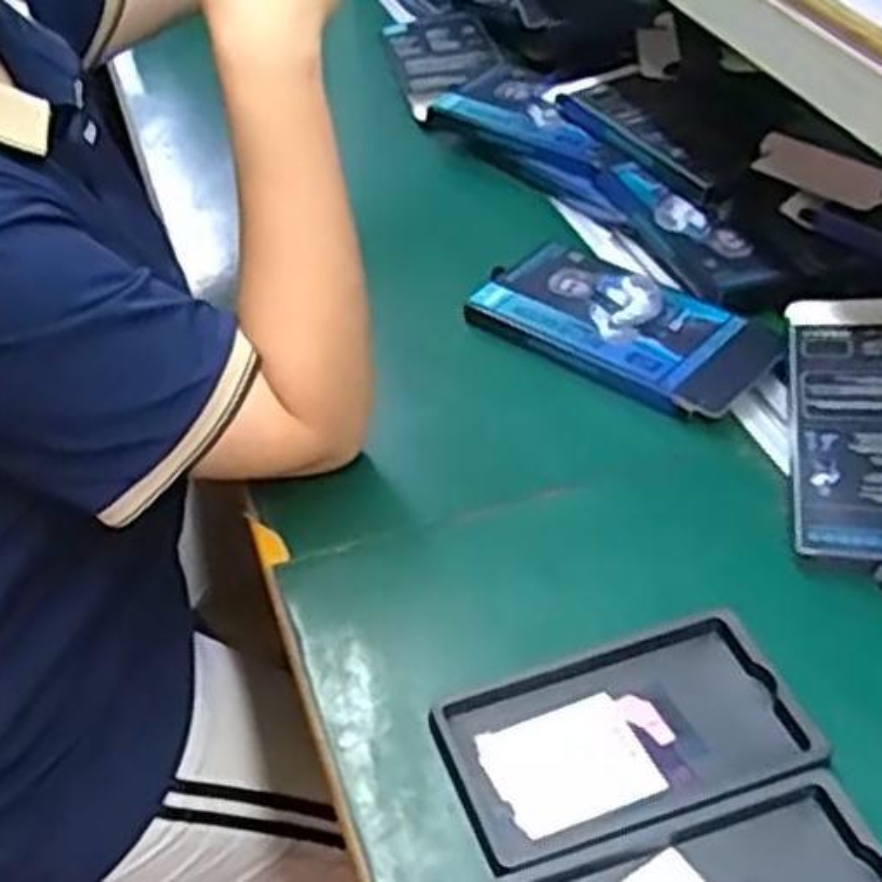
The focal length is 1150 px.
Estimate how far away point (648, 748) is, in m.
0.53
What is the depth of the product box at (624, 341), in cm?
76.1
